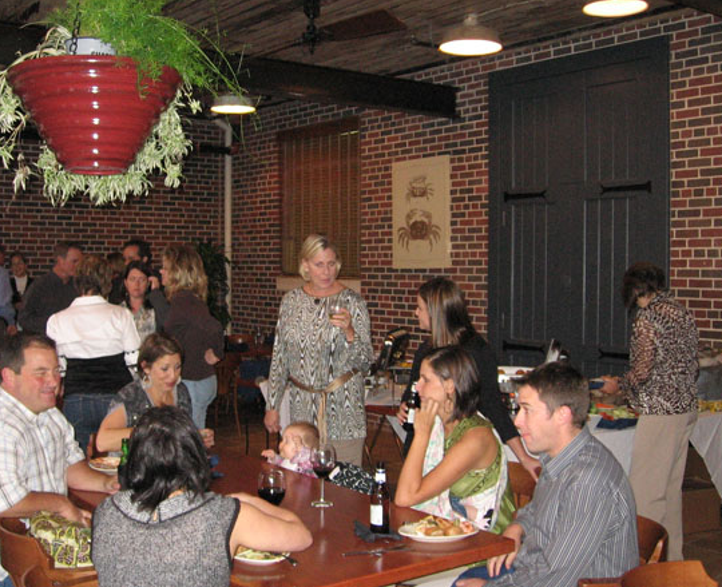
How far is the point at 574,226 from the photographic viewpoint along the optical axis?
7344mm

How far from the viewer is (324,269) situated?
4380mm

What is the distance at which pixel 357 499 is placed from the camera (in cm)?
332

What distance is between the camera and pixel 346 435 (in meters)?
4.44

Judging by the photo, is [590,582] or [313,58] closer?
[590,582]

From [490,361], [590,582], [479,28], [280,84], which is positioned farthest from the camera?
[280,84]

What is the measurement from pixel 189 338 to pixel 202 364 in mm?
183

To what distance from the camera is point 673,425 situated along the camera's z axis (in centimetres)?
507

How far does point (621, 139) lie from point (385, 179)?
2.88 meters

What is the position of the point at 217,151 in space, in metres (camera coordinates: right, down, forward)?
(-1.90, -1.87, 11.68)

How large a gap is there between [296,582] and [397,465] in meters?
5.19

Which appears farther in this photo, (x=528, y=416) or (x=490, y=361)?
(x=490, y=361)

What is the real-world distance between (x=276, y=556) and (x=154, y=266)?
30.3 ft

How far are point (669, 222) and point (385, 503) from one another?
4582mm

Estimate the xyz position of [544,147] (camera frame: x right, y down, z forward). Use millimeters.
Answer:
(1568, -1244, 7574)

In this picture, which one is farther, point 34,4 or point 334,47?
point 334,47

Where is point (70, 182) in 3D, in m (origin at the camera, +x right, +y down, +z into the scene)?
(-0.78, -0.30, 2.37)

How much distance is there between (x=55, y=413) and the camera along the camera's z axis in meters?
3.44

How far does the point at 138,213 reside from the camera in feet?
37.3

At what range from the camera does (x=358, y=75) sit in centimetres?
775

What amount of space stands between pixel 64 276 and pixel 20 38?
2.14m

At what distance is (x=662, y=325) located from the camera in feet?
16.3

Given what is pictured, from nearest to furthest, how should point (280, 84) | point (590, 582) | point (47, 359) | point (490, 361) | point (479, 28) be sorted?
point (590, 582)
point (47, 359)
point (490, 361)
point (479, 28)
point (280, 84)
